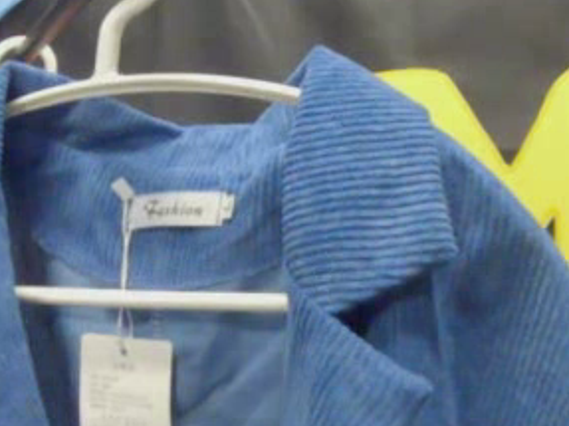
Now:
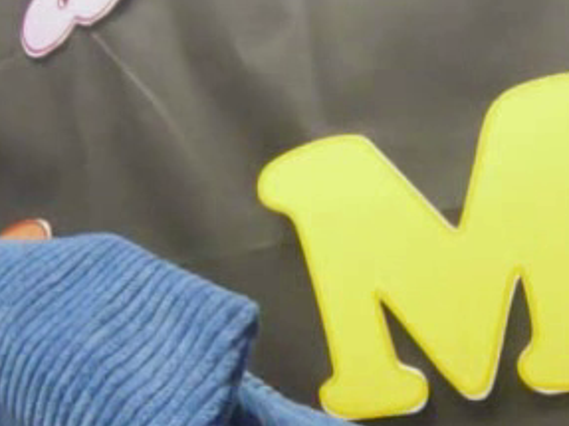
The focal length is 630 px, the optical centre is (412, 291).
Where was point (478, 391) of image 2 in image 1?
hidden
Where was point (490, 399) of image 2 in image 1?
hidden
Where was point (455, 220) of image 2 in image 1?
[509, 158]
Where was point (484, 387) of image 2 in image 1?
hidden
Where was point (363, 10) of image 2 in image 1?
out of view
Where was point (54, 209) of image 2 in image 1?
hidden
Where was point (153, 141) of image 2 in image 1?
[238, 42]
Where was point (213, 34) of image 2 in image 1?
out of view
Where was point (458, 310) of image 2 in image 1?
hidden
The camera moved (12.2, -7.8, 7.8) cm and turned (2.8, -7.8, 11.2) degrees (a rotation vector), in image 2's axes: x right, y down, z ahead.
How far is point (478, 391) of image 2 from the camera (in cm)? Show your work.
Match in image 1: hidden, so can't triangulate
Depth ~ 58.6 cm
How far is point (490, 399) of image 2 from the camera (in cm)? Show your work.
Match in image 1: hidden, so can't triangulate
Depth ~ 58.4 cm
